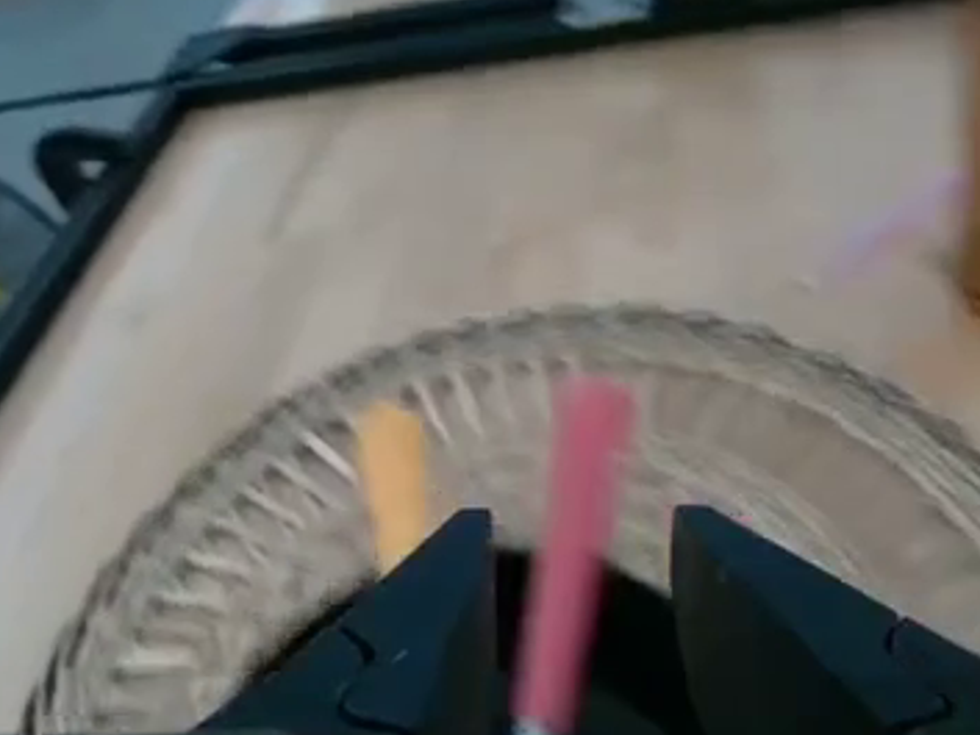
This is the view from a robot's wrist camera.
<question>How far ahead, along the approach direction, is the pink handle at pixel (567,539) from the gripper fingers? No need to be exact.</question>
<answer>0.12 metres.</answer>
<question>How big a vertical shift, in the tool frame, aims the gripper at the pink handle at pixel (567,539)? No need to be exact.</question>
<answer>0.07 metres down.</answer>
